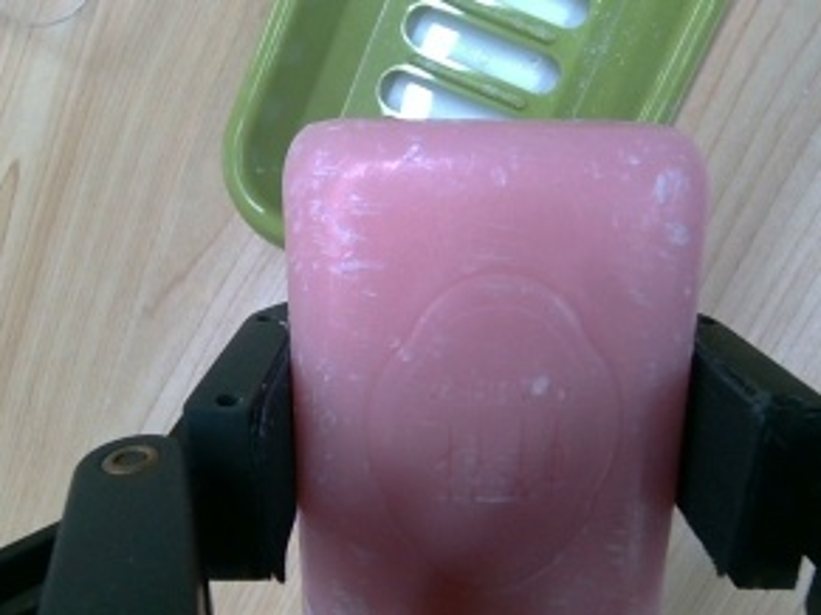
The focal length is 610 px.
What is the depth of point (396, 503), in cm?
8.5
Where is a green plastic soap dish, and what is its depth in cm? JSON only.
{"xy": [421, 60], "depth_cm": 16.1}
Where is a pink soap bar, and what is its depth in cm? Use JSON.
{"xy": [495, 238], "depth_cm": 7.6}
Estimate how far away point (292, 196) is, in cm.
7.9
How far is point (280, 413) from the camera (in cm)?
8.3
